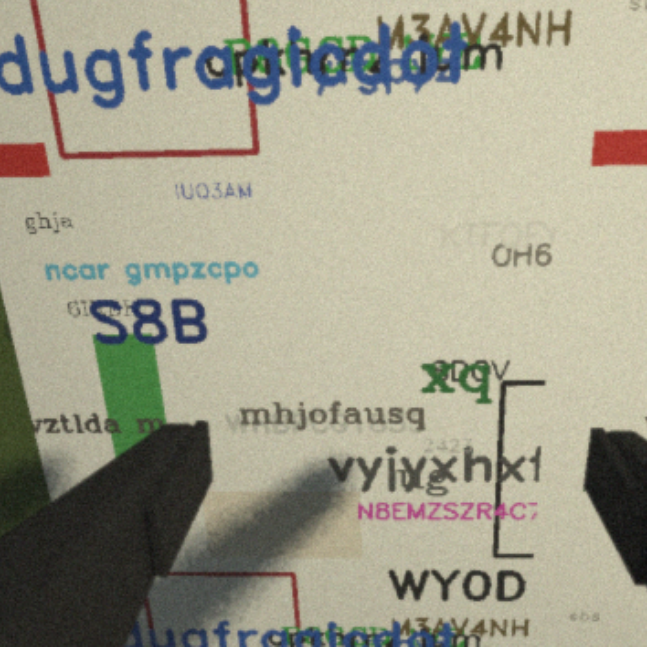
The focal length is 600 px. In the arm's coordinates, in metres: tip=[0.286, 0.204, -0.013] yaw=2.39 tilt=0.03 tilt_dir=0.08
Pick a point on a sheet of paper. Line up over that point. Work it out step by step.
Sheet of paper: at (417, 256)
Going straight down, the gripper lands at: (399, 336)
Gap right in the picture ≈ 0.003 m
Gap up in the picture ≈ 0.020 m
Picture right, in the arm's axes = (cos(yaw), sin(yaw)) = (cos(2.39), sin(2.39)) = (-0.731, 0.683)
Picture up, in the arm's axes = (-sin(yaw), cos(yaw)) = (-0.683, -0.731)
Move = gap right · picture right + gap up · picture up = 0.003 · (-0.731, 0.683) + 0.020 · (-0.683, -0.731) = (-0.016, -0.013) m
New position = tip + move = (0.286, 0.204) + (-0.016, -0.013) = (0.270, 0.191) m
Length of the move = √((-0.016)² + (-0.013)²) = 0.021 m
Lined up already (within 0.02 m)? 0.021 ≥ 0.02, so no
